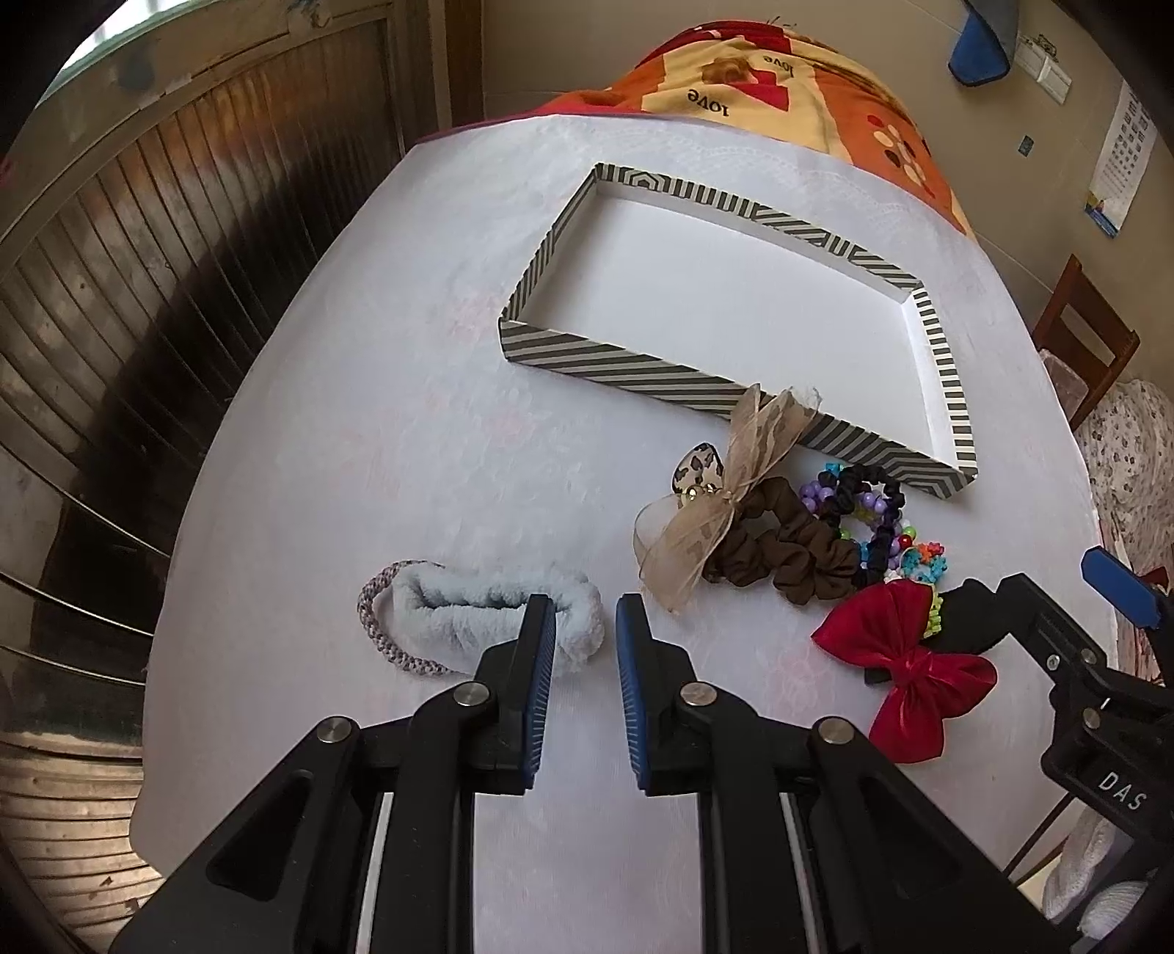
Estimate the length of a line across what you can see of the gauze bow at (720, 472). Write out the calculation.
Real size ≈ 10.5 cm
Edges: (644, 583), (772, 398)
Size in the image = √((772 - 644)² + (583 - 398)²) = 225 px
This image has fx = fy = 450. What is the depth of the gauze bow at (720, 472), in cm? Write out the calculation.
Distance = focal length · real size / size in the image = 450 · 10.5 / 225 = 21.0 cm
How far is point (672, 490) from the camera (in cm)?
23.8
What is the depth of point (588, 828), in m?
0.16
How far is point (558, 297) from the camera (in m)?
0.29
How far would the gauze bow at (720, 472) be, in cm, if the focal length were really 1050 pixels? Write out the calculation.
Distance = focal length · real size / size in the image = 1050 · 10.5 / 225 = 49.0 cm
